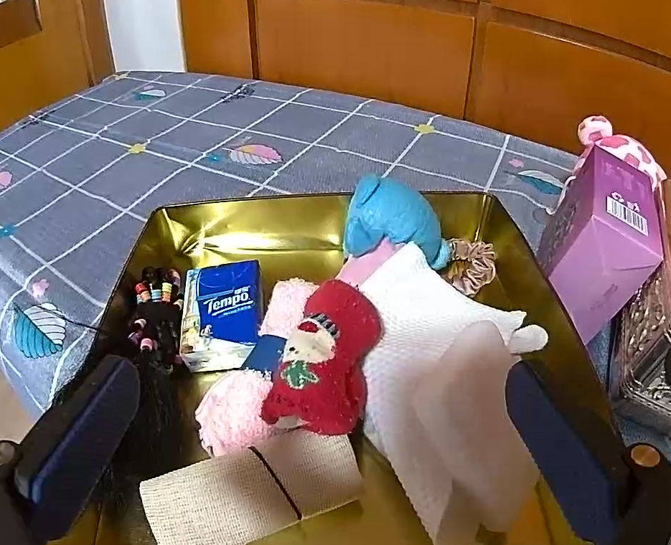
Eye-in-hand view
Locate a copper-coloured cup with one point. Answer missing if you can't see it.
missing
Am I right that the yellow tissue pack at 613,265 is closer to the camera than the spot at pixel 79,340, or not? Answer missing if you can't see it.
missing
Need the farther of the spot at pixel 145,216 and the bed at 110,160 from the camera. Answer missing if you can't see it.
bed at 110,160
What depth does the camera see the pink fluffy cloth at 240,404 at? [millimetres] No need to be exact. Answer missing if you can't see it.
220
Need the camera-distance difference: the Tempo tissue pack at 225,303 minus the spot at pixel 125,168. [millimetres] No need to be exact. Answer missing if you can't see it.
-201
